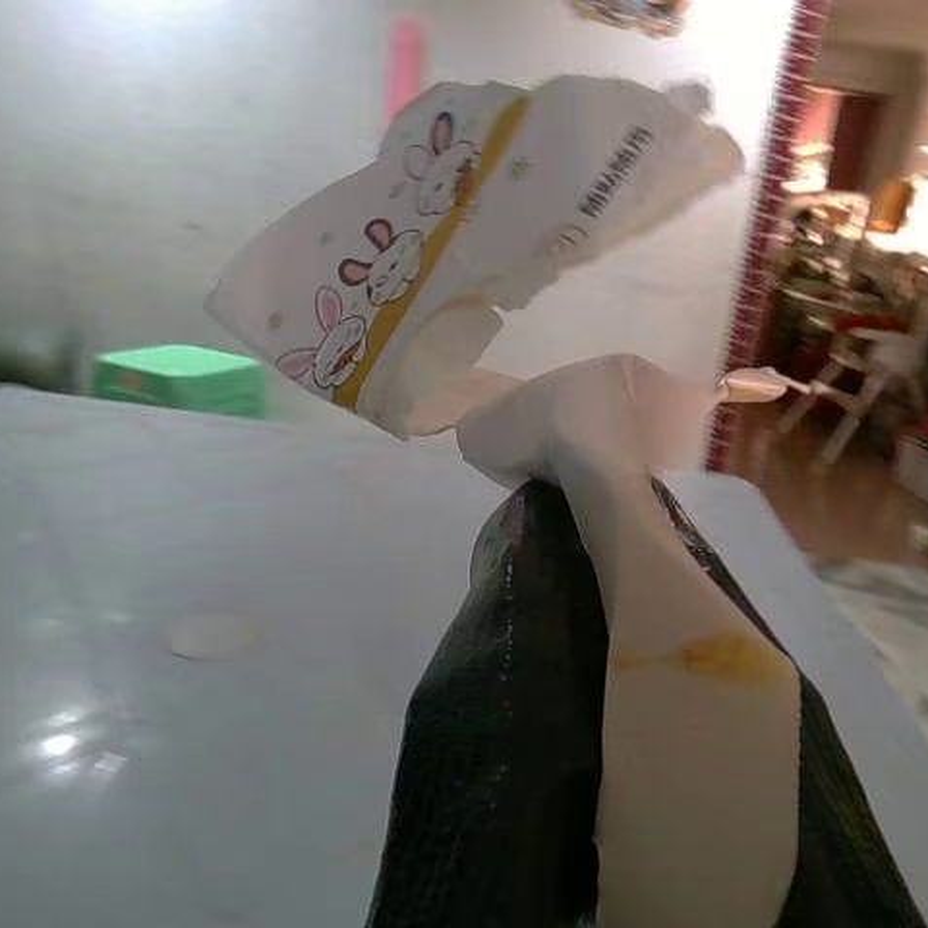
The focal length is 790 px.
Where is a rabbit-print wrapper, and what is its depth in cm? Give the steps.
Location: (372, 290)
Edges: (281, 369), (641, 85)
Apparent span = sqrt((641 - 281)^2 + (369 - 85)^2) = 459 px
Actual span ≈ 7.5 cm
Distance from the camera = focal length * actual span / apparent span = 790 * 7.5 / 459 = 12.9 cm
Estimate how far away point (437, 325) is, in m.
0.117
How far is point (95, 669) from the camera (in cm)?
37.0
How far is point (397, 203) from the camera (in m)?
0.126
